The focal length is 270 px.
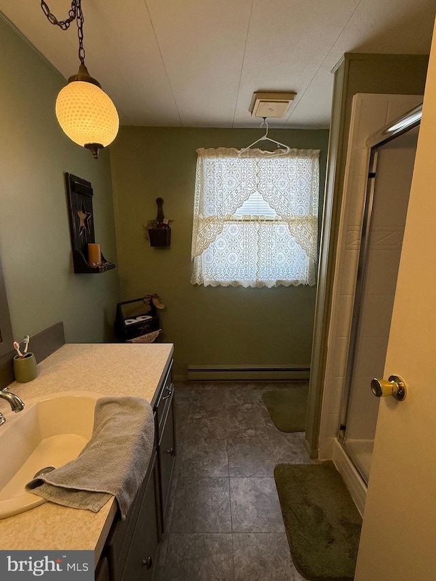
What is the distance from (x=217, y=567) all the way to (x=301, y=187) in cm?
249

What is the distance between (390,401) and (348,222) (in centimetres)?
99

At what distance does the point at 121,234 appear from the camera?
2412mm

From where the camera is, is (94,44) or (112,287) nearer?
(94,44)

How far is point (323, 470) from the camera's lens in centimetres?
169

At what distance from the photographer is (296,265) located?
2465mm

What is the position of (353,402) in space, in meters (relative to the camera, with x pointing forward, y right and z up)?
(1.68, 0.84, -0.70)

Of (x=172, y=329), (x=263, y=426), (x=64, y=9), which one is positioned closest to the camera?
(x=64, y=9)

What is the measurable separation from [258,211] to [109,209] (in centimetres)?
127

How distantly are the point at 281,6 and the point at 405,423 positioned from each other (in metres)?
1.52

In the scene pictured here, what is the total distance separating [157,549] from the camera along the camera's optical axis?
1162 mm

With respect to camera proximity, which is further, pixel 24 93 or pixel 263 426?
pixel 263 426

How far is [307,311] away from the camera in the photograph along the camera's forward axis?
103 inches

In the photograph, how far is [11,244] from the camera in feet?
3.69

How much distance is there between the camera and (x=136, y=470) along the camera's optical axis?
0.71 meters

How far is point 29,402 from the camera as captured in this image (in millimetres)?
966

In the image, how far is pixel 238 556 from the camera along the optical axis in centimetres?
126

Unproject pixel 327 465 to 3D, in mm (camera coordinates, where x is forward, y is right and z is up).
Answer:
(1731, 700, -1122)

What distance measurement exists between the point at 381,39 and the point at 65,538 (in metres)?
2.08

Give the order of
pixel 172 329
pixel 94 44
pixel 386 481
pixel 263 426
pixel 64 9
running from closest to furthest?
pixel 386 481 < pixel 64 9 < pixel 94 44 < pixel 263 426 < pixel 172 329

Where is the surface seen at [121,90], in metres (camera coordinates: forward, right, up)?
(1.66, -0.59, 1.23)

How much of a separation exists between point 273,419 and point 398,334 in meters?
1.67
